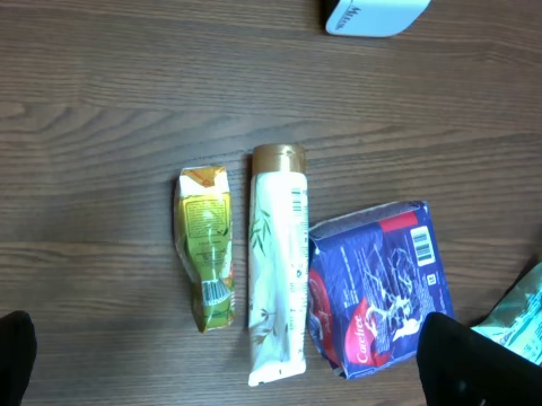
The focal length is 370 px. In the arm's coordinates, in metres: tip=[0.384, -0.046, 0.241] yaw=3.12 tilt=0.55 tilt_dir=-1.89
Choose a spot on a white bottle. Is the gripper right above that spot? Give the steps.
White bottle: at (278, 240)
Going straight down, the gripper lands at: (169, 258)
Error right in the picture ≈ 0.087 m
Error up in the picture ≈ 0.020 m
Picture right, in the arm's axes = (cos(yaw), sin(yaw)) = (cos(3.12), sin(3.12)) = (-1.000, 0.022)
Picture up, in the arm's axes = (-sin(yaw), cos(yaw)) = (-0.022, -1.000)
Move = error right * picture right + error up * picture up = 0.087 * (-1.000, 0.022) + 0.020 * (-0.022, -1.000) = (-0.087, -0.018) m
Target = tip + move = (0.384, -0.046) + (-0.087, -0.018) = (0.297, -0.064) m
Length of the move = sqrt((-0.087)^2 + (-0.018)^2) = 0.089 m
Lined up (within 0.02 m)? 0.089 >= 0.02, so no
